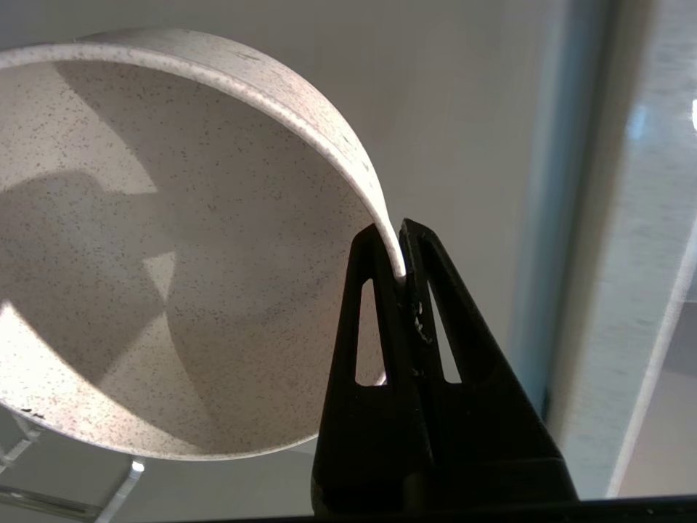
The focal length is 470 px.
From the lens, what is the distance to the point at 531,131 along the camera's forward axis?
0.766ft

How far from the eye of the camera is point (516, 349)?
30.1 centimetres

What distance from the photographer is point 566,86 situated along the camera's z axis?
0.220 m

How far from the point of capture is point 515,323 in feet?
0.955

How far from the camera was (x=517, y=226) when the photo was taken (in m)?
0.260

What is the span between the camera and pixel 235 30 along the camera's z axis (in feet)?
0.754

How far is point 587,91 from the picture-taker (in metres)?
0.218

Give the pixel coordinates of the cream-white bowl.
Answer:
[115, 248]

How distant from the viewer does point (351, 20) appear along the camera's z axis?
220 mm
